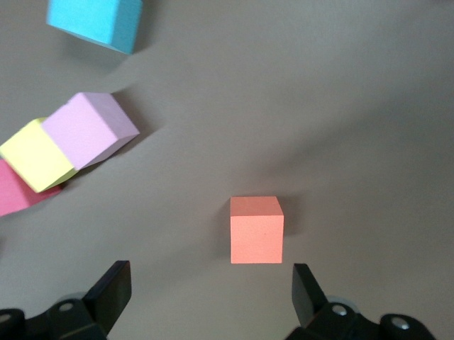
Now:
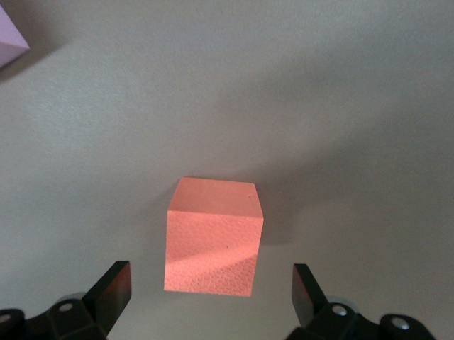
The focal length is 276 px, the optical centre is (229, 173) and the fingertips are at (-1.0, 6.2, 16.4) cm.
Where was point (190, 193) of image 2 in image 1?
[239, 206]
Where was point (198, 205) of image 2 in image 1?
[245, 212]
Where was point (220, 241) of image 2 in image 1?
[260, 230]
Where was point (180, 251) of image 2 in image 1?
[238, 239]
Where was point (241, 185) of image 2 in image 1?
[268, 198]
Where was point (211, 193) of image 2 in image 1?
[250, 204]
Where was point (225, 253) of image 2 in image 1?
[263, 237]
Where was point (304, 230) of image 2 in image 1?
[311, 222]
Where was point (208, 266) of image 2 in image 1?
[255, 246]
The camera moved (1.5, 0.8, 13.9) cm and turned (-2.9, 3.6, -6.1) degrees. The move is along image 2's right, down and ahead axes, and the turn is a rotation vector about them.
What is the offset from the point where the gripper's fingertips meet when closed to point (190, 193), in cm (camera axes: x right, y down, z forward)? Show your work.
Same point in image 1: (239, 206)
Lens distortion: small
With the camera's turn undone = (239, 206) rotated by (2.9, -3.6, 6.1) degrees = (219, 192)
Shift in x = 219 − 190 = 29 px
Pixels from centre = 219 − 229 = -10 px
Depth = (focal length × move right − pixels from centre × move ahead) ÷ shift = (276 × 1.5 − (-10) × 13.9) ÷ 29 = (414 − (-139)) ÷ 29 = 553 ÷ 29 = 19.1 cm
Right of the camera = (x − centre x) × depth ÷ focal length = (190 − 229) × 19.1 ÷ 276 = -2.7 cm
Down from the camera = (y − centre y) × depth ÷ focal length = (193 − 173) × 19.1 ÷ 276 = 1.4 cm
From the fingertips = (right, down, depth) − fingertips = (-2.7, 1.4, 19.1) − (-1.0, 6.2, 16.4) = (-1.7, -4.8, 2.7) cm
Would the fingertips close on that exact spot? no
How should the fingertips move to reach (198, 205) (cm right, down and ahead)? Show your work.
Same point in image 1: (245, 212)
Lens distortion: small
With the camera's turn undone = (245, 212) rotated by (2.9, -3.6, 6.1) degrees = (224, 198)
Shift in x = 224 − 198 = 26 px
Pixels from centre = 224 − 229 = -5 px
Depth = (focal length × move right − pixels from centre × move ahead) ÷ shift = (276 × 1.5 − (-5) × 13.9) ÷ 26 = (414 − (-69.5)) ÷ 26 = 483.5 ÷ 26 = 18.6 cm
Right of the camera = (x − centre x) × depth ÷ focal length = (198 − 229) × 18.6 ÷ 276 = -2.1 cm
Down from the camera = (y − centre y) × depth ÷ focal length = (205 − 173) × 18.6 ÷ 276 = 2.2 cm
From the fingertips = (right, down, depth) − fingertips = (-2.1, 2.2, 18.6) − (-1.0, 6.2, 16.4) = (-1.1, -4.0, 2.2) cm
Would the fingertips close on that exact spot? no
